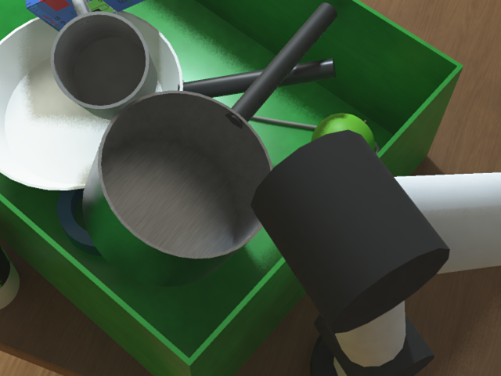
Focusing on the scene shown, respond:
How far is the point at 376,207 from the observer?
0.40m

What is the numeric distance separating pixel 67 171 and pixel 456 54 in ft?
1.67

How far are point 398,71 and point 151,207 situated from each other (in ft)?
0.99

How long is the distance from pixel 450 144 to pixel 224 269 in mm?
313

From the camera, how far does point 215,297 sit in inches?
32.66

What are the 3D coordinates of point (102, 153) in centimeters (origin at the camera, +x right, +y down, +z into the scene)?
(-14.5, -3.4, 76.8)

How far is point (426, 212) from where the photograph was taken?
423 millimetres

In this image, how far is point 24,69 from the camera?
0.93 metres

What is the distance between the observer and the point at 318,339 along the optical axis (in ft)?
2.55

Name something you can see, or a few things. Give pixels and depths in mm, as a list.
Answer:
- mug (102, 62): 811 mm

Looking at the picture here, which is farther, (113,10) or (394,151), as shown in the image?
(113,10)

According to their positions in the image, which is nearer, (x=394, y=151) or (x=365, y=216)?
(x=365, y=216)

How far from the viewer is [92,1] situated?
2.805 feet

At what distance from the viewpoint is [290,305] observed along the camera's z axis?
80.8 centimetres

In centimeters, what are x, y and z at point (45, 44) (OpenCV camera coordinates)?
(-24.3, -17.1, 92.9)

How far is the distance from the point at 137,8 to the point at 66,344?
0.46m

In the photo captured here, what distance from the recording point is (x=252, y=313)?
0.69 metres

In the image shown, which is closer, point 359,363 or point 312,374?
point 359,363
